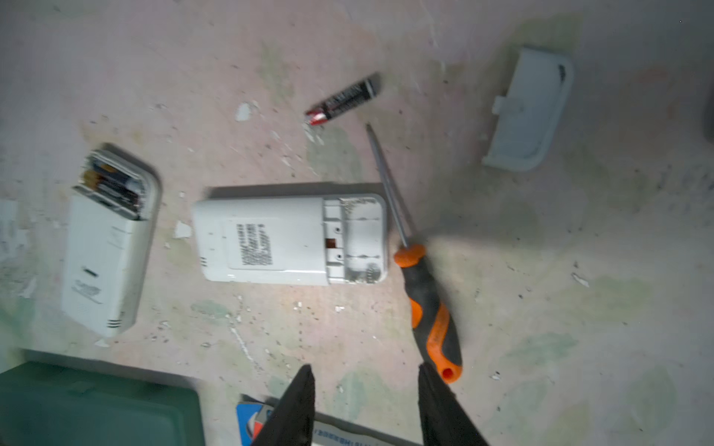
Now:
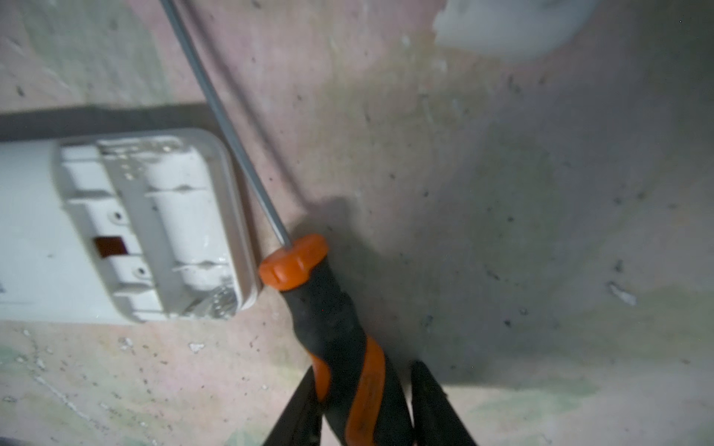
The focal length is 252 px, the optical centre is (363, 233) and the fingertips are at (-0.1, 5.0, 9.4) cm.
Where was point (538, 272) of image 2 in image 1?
[534, 266]
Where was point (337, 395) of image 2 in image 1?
[424, 323]
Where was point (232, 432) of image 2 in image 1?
[346, 372]
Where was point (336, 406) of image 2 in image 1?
[423, 329]
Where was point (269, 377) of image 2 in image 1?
[378, 330]
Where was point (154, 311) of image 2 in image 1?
[339, 277]
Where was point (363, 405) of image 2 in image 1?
[437, 329]
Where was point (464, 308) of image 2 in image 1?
[496, 286]
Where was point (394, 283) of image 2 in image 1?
[458, 271]
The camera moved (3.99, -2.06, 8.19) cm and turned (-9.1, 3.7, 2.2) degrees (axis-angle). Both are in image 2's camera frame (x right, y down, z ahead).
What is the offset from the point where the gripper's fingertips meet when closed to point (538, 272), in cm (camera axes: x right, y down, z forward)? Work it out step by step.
Match in image 1: (534, 266)
Lens distortion: small
With the camera's turn undone = (534, 266) rotated by (9.1, -3.7, -2.2) degrees = (511, 219)
Shift in y = 219 - 272 = -53 px
Pixels from centre = 219 - 233 = -14 px
Depth = (focal length * move down - pixels from centre * move ahead) / shift = (252 * (-2.06) - (-14) * 8.19) / (-53) = (-519.12 - (-114.66)) / (-53) = -404.46 / (-53) = 7.6 cm
Right of the camera = (x - centre x) * depth / focal length = (538 - 363) * 7.6 / 252 = 5.3 cm
Down from the camera = (y - centre y) * depth / focal length = (272 - 233) * 7.6 / 252 = 1.2 cm
Offset = (right, down, depth) - fingertips = (5.3, 1.2, 7.6) - (-0.1, 5.0, 9.4) = (5.4, -3.8, -1.8) cm
Between the fingers? no
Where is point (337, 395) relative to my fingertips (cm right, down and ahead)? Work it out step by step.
Match in image 1: (424, 323)
Lens distortion: small
With the camera's turn undone = (424, 323) rotated by (9.1, -3.7, -2.2) degrees = (407, 277)
Shift in y = 277 - 395 = -118 px
Pixels from centre = 277 - 233 = 44 px
Depth = (focal length * move down - pixels from centre * move ahead) / shift = (252 * (-2.06) - 44 * 8.19) / (-118) = (-519.12 - 360.36) / (-118) = -879.48 / (-118) = 7.5 cm
Right of the camera ≈ -0.8 cm
Down from the camera ≈ 4.5 cm
Offset = (right, down, depth) - fingertips = (-0.8, 4.5, 7.5) - (-0.1, 5.0, 9.4) = (-0.7, -0.5, -1.9) cm
Between the fingers? maybe
